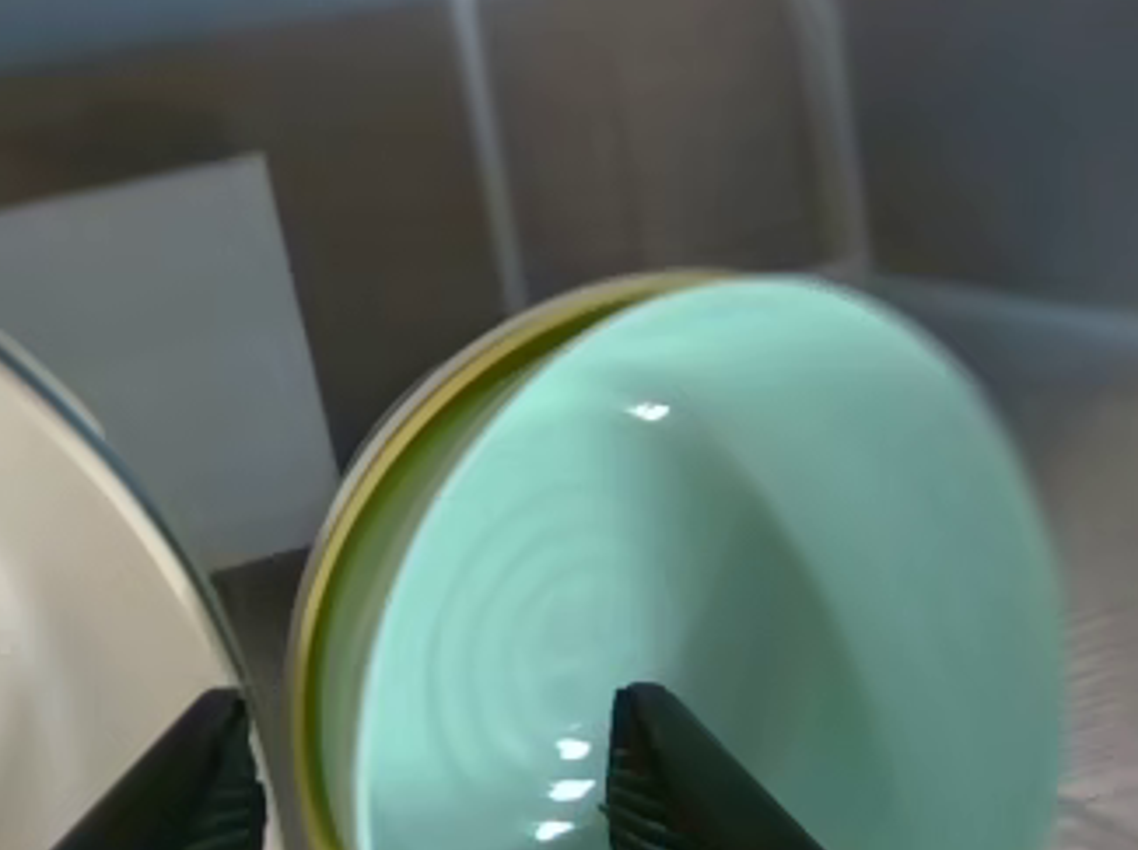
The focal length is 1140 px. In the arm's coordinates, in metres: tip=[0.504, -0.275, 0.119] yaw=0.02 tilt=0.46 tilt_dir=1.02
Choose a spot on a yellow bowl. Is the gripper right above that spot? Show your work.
Yellow bowl: at (397, 466)
Spot straight below the gripper: (276, 480)
Error right in the image ≈ 0.011 m
Error up in the image ≈ 0.012 m
Image right, in the arm's axes = (cos(yaw), sin(yaw)) = (cos(0.02), sin(0.02)) = (1.000, 0.020)
Image up, in the arm's axes = (-sin(yaw), cos(yaw)) = (-0.020, 1.000)
Move = error right × image right + error up × image up = 0.011 × (1.000, 0.020) + 0.012 × (-0.020, 1.000) = (0.011, 0.012) m
Target = tip + move = (0.504, -0.275) + (0.011, 0.012) = (0.515, -0.263) m
Distance to move = √(0.011² + 0.012²) = 0.016 m
Lined up (within 0.02 m)? 0.016 < 0.02, so yes
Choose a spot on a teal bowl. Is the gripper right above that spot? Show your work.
Teal bowl: at (733, 515)
Spot straight below the gripper: (276, 480)
Error right in the image ≈ 0.078 m
Error up in the image ≈ -0.005 m
Image right, in the arm's axes = (cos(yaw), sin(yaw)) = (cos(0.02), sin(0.02)) = (1.000, 0.020)
Image up, in the arm's axes = (-sin(yaw), cos(yaw)) = (-0.020, 1.000)
Move = error right × image right + error up × image up = 0.078 × (1.000, 0.020) + (-0.005) × (-0.020, 1.000) = (0.078, -0.003) m
Target = tip + move = (0.504, -0.275) + (0.078, -0.003) = (0.582, -0.278) m
Distance to move = √(0.078² + (-0.003)²) = 0.078 m
Lined up (within 0.02 m)? 0.078 ≥ 0.02, so no
